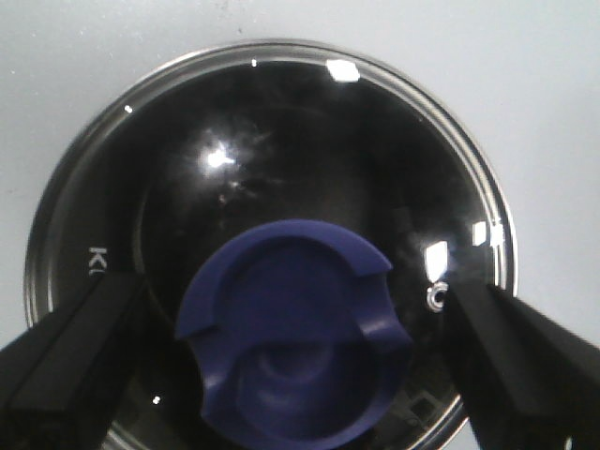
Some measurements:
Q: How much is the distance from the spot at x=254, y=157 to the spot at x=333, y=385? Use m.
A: 0.139 m
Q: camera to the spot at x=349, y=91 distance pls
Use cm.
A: 17.6 cm
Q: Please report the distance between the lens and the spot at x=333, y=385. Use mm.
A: 120 mm
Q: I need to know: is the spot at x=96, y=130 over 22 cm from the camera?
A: No
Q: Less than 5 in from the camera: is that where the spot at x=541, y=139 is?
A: No
